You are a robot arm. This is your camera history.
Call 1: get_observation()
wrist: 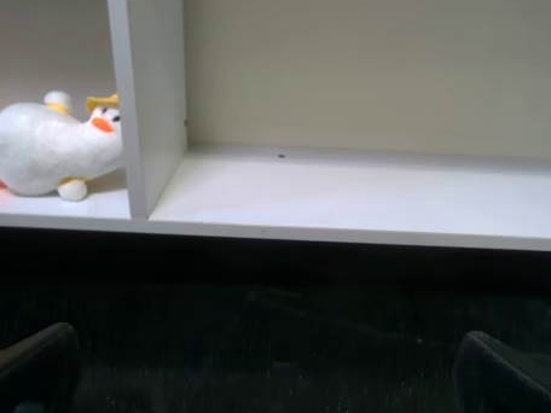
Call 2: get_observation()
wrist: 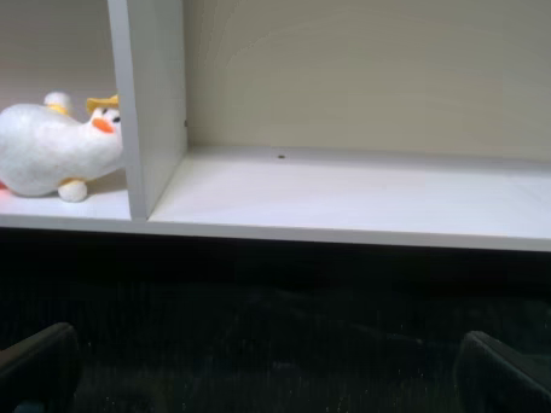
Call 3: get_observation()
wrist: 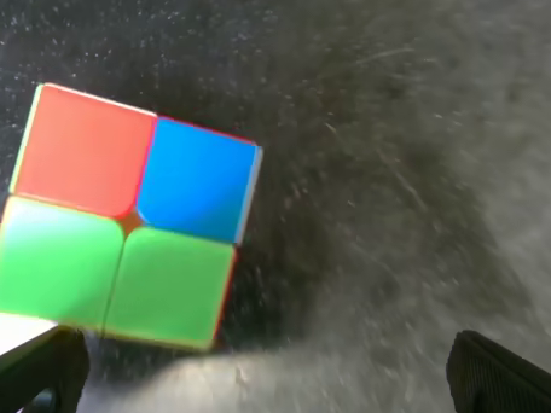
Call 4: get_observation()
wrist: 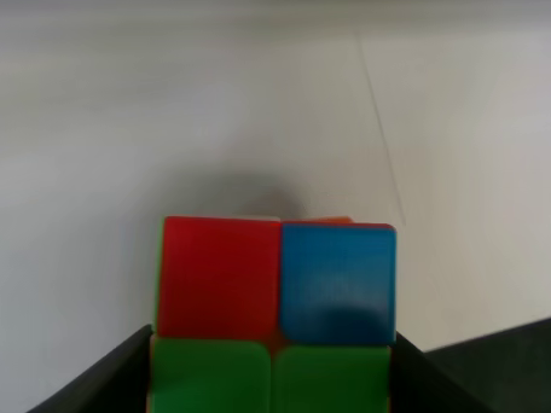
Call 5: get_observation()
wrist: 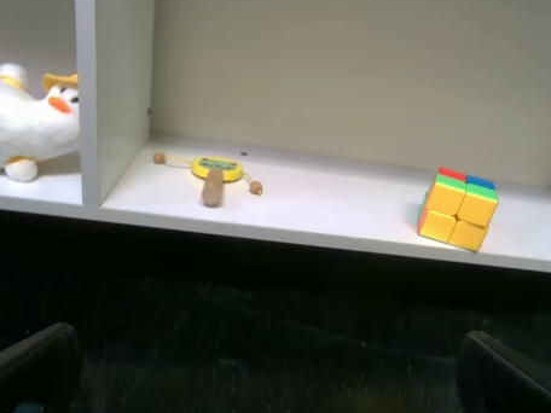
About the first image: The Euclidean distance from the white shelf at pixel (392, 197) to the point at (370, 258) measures 3.9 inches.
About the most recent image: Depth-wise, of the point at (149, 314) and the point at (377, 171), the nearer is the point at (149, 314).
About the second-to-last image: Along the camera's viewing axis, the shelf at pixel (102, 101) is 6.1 inches out.
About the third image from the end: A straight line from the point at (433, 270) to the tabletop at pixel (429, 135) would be 2.3 inches long.
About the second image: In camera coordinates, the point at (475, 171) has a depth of 17.0 inches.
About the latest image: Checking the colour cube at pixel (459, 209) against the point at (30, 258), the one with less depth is the colour cube at pixel (459, 209).
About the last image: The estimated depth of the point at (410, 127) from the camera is 18.7 inches.
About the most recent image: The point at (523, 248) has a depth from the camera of 13.6 inches.
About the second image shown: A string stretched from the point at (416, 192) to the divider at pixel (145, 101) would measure 10.0 inches.
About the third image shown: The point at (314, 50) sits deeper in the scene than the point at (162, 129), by 2.3 inches.
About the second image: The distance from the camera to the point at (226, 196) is 13.7 inches.
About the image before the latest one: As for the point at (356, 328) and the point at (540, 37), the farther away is the point at (540, 37).
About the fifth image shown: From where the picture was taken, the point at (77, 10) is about 9.6 inches away.
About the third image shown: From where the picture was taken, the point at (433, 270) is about 6.7 inches away.
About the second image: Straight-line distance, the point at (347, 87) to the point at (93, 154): 10.9 inches.
